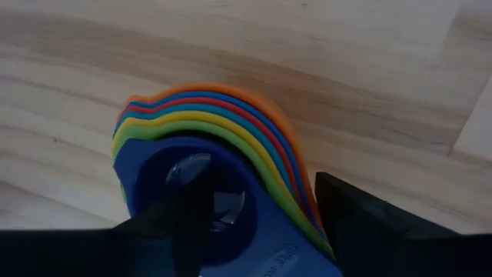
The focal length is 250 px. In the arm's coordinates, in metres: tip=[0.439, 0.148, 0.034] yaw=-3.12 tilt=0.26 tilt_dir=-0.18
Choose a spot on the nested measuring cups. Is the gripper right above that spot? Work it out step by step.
Nested measuring cups: at (224, 177)
Where the gripper would land: (270, 184)
Error right in the picture: about -0.015 m
Error up in the picture: about 0.009 m
Picture right, in the arm's axes = (cos(yaw), sin(yaw)) = (cos(-3.12), sin(-3.12)) = (-1.000, -0.022)
Picture up, in the arm's axes = (-sin(yaw), cos(yaw)) = (0.022, -1.000)
Move = error right * picture right + error up * picture up = -0.015 * (-1.000, -0.022) + 0.009 * (0.022, -1.000) = (0.015, -0.009) m
Target = tip + move = (0.439, 0.148) + (0.015, -0.009) = (0.454, 0.139) m
Length of the move = sqrt(0.015^2 + (-0.009)^2) = 0.017 m
Lined up (within 0.02 m)? 0.017 < 0.02, so yes
